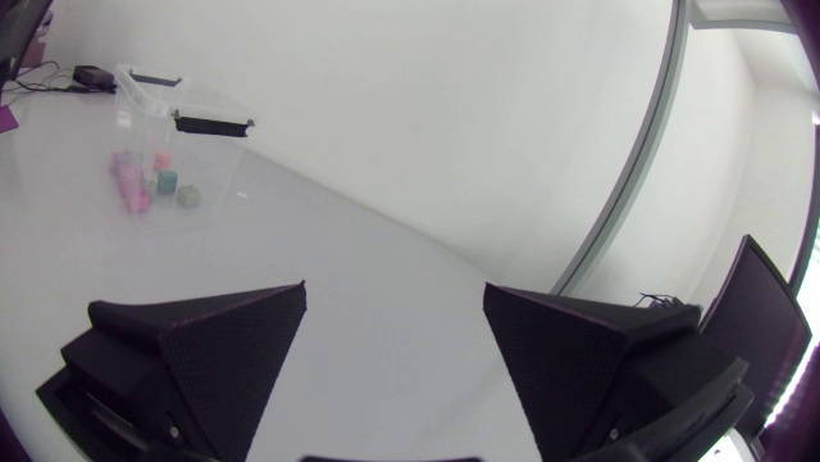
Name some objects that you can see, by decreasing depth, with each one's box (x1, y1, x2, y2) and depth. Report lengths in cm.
teal cube: [177, 185, 201, 208]; 32.4 cm
teal cube: [156, 171, 178, 195]; 27.8 cm
pink toy: [154, 151, 172, 172]; 25.4 cm

